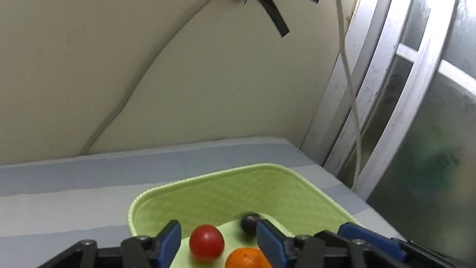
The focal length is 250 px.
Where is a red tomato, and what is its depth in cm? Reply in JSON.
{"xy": [207, 243], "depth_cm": 19.0}
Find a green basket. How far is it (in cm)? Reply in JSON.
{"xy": [216, 194], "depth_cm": 22.2}
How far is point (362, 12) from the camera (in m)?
0.354
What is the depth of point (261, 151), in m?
0.411
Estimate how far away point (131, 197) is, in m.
0.253
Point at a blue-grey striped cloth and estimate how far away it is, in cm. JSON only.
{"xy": [31, 205], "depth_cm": 20.1}
